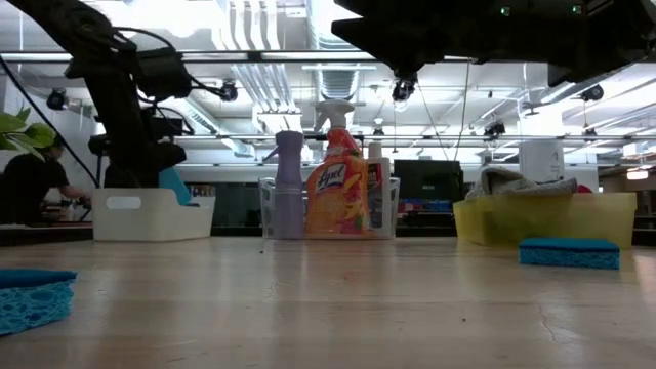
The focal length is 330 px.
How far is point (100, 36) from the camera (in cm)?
44.3
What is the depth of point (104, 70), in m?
0.45
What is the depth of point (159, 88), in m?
0.50
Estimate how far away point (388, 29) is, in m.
0.33
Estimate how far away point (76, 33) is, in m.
0.43
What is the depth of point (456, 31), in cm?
23.5
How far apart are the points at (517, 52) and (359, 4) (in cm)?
14.4
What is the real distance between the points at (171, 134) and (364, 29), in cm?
36.8
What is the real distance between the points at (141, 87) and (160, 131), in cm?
6.9
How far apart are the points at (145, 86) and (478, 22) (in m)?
0.45
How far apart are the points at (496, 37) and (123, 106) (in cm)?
46.9
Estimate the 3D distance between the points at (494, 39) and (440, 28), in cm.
7.5
